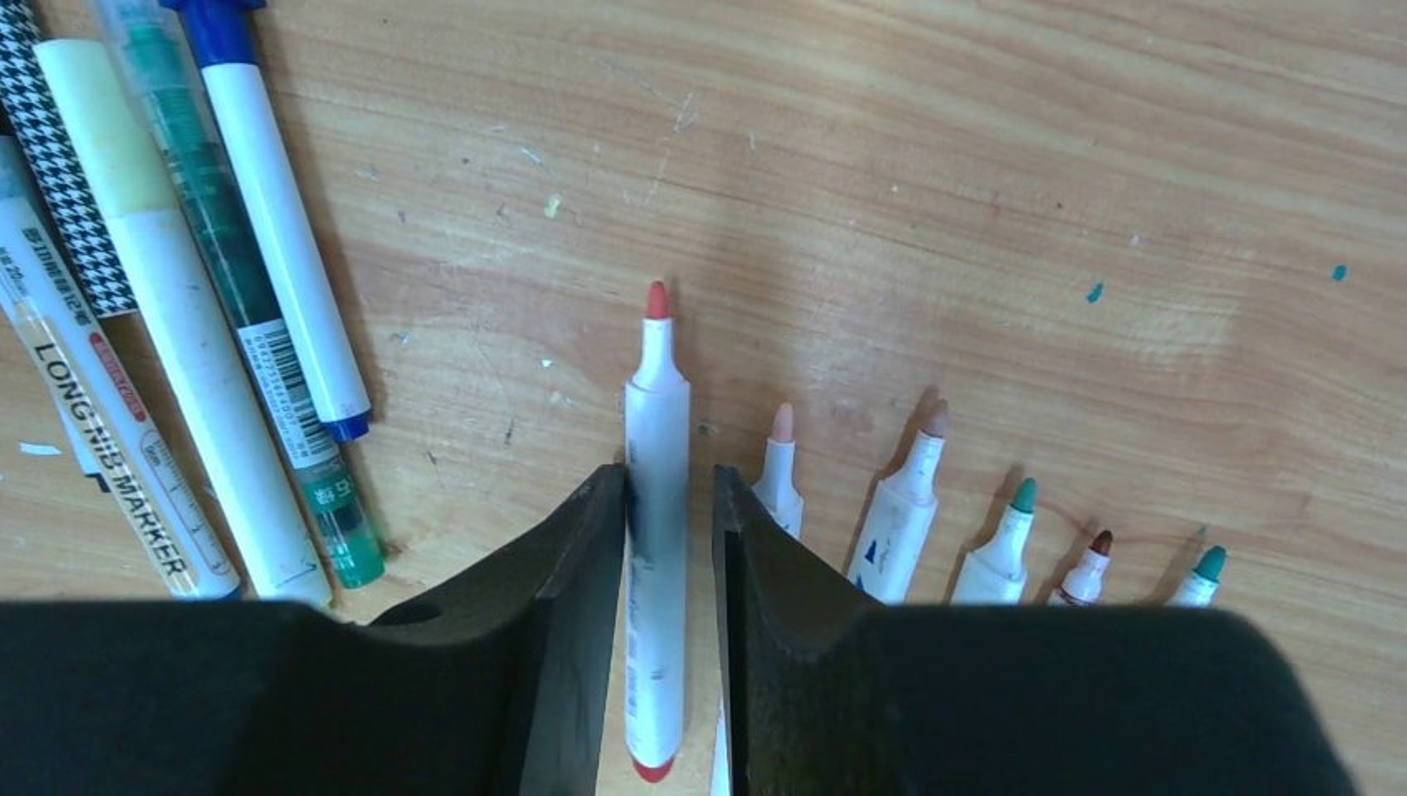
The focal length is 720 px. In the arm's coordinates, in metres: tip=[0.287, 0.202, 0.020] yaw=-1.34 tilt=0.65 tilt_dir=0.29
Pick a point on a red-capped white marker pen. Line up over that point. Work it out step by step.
Red-capped white marker pen: at (657, 388)
Spot straight below the gripper: (668, 487)
Offset right in the picture ≈ -0.002 m
Offset up in the picture ≈ 0.023 m
Picture right, in the arm's axes = (cos(yaw), sin(yaw)) = (cos(-1.34), sin(-1.34)) = (0.229, -0.973)
Picture up, in the arm's axes = (-sin(yaw), cos(yaw)) = (0.973, 0.229)
Move = offset right × picture right + offset up × picture up = -0.002 × (0.229, -0.973) + 0.023 × (0.973, 0.229) = (0.022, 0.007) m
New position = tip + move = (0.287, 0.202) + (0.022, 0.007) = (0.309, 0.209) m
Length of the move = √(0.022² + 0.007²) = 0.023 m
Lined up before moving (within 0.02 m)? 0.023 ≥ 0.02, so no
